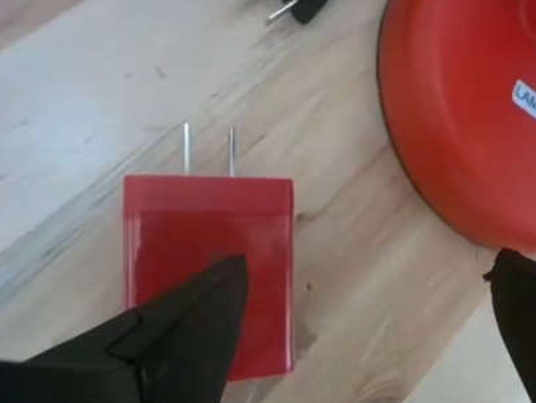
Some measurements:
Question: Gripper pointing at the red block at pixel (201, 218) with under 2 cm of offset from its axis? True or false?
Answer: false

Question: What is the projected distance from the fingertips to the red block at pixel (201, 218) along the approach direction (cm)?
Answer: 1.2 cm

